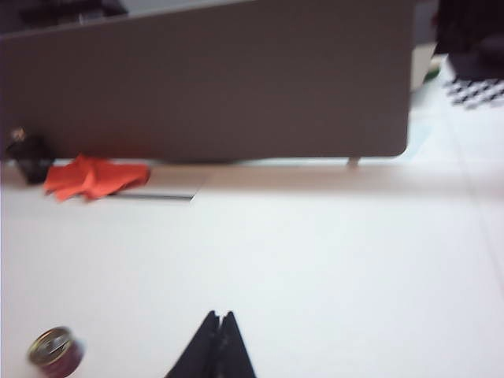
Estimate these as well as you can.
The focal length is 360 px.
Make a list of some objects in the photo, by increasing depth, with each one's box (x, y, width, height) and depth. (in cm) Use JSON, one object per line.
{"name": "small metal can", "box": [28, 327, 55, 51], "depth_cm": 44.2}
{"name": "dark gray divider panel", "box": [0, 0, 413, 161], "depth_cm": 66.4}
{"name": "orange cloth", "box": [44, 154, 105, 47], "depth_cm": 82.6}
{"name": "black container", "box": [6, 132, 48, 52], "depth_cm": 89.9}
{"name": "black and white checkerboard", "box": [445, 79, 59, 30], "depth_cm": 92.7}

